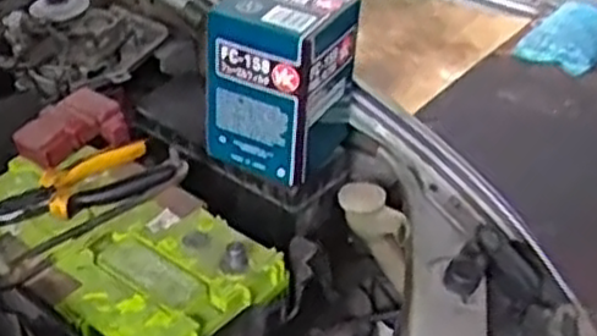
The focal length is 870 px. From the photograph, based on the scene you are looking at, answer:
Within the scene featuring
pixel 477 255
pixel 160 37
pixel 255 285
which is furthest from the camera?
pixel 160 37

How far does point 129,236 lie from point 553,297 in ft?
1.270

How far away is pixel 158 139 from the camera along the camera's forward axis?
2.938ft

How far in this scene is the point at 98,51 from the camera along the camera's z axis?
0.901 m

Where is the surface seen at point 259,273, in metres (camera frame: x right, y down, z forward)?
(-0.032, 0.086, 0.715)

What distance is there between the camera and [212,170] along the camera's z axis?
85.1cm

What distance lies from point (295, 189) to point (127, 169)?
0.160 metres

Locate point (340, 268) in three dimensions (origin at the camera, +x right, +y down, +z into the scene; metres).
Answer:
(0.046, 0.110, 0.961)

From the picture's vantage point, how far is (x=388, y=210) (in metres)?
0.809

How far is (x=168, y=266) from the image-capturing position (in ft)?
2.355

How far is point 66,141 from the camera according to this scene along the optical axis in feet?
2.642

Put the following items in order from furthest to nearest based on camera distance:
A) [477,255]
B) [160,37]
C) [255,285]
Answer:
[160,37]
[477,255]
[255,285]

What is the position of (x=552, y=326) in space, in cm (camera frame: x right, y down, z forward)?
(21.9, 13.8, 77.2)

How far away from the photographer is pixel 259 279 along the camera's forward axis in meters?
0.714

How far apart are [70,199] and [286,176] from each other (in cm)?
19.4

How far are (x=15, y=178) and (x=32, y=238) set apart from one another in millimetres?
73

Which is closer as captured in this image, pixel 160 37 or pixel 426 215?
pixel 426 215

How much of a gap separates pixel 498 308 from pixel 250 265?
0.222 m

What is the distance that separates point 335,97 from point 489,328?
248 mm

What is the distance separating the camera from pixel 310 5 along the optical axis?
29.46 inches

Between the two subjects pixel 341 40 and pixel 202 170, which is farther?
pixel 202 170

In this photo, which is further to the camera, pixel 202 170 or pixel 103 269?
pixel 202 170

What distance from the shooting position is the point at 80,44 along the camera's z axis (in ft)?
2.939
